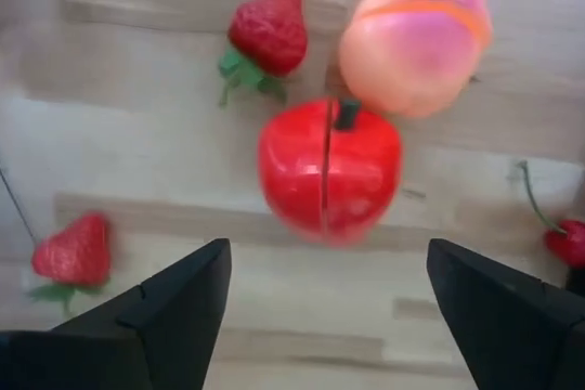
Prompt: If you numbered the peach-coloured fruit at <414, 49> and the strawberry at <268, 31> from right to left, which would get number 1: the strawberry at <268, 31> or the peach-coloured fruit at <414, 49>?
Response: the peach-coloured fruit

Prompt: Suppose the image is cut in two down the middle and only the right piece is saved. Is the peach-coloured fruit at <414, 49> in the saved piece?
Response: yes

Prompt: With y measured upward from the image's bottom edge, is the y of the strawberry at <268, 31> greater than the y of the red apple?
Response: yes

